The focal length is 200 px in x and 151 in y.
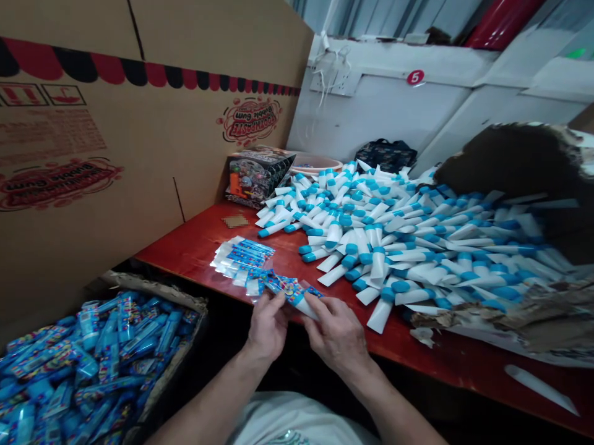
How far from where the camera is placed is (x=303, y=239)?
1.879 feet

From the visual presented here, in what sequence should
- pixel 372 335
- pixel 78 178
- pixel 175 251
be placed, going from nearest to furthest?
pixel 78 178, pixel 372 335, pixel 175 251

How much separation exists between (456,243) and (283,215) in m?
0.485

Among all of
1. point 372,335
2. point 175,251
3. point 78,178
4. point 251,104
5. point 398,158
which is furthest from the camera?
point 398,158

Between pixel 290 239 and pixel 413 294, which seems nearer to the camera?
pixel 413 294

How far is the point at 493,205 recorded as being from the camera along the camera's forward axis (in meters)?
0.652

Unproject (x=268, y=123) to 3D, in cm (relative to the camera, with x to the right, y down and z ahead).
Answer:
(-10.5, -47.6, 70.7)

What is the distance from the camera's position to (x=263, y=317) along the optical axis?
0.280m

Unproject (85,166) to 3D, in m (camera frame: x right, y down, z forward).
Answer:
(-0.296, -0.105, 0.247)

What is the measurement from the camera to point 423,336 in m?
0.407

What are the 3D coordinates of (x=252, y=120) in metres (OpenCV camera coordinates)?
(-0.140, -0.413, 0.592)

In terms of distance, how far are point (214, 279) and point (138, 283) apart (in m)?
0.207

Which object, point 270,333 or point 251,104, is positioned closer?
point 270,333

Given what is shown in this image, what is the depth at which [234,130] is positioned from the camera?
53.6cm

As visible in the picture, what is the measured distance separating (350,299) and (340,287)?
3.7 centimetres

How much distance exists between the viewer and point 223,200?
2.199 ft

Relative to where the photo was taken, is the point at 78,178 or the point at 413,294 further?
the point at 413,294

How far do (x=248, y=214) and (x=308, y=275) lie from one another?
12.34 inches

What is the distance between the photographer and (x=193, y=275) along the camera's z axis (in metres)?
0.407

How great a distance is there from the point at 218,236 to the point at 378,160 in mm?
738

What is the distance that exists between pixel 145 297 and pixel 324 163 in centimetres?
97.8

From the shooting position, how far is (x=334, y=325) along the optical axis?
270 mm

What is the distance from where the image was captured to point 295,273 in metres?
0.476
